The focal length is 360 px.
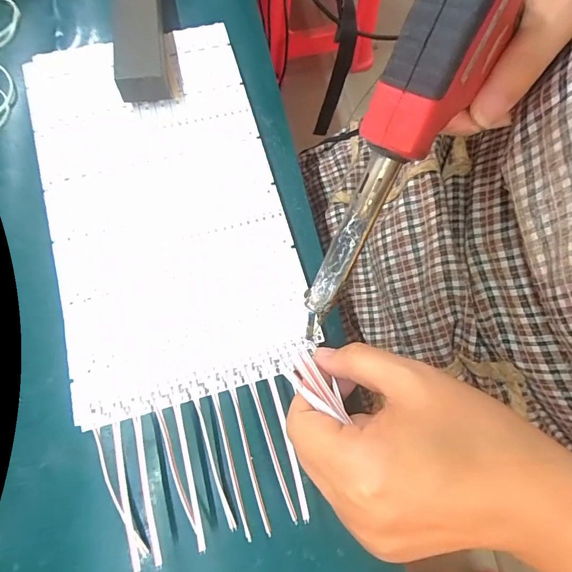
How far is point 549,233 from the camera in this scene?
17.4 centimetres

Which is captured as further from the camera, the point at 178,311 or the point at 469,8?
the point at 178,311

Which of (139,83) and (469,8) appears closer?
(469,8)

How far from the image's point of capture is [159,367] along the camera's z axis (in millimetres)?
211

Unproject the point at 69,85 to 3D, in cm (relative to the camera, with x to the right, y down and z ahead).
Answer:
(-15.6, -14.4, 25.9)

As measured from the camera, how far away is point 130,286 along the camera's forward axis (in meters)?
0.225

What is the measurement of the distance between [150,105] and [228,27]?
0.098 meters

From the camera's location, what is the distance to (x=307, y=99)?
116.2 centimetres

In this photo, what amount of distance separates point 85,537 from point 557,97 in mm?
327

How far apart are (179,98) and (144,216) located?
0.094 metres

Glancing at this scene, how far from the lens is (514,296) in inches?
8.63

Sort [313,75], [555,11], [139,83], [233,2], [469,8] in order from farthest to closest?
[313,75] → [233,2] → [139,83] → [555,11] → [469,8]

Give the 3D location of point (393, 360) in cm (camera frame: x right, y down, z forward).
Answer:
(5.2, 3.6, 17.5)

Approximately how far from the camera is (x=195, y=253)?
0.233 meters

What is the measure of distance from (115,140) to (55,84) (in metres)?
0.064

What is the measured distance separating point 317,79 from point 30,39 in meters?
1.000

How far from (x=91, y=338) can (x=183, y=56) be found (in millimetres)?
216

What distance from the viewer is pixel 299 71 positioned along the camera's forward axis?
3.590ft

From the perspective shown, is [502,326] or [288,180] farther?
[288,180]

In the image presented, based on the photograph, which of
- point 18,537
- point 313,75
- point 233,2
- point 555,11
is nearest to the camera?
point 555,11

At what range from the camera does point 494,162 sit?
0.239 meters

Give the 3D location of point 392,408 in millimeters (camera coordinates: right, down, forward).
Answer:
(47, 54, 160)

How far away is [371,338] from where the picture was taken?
29.4cm
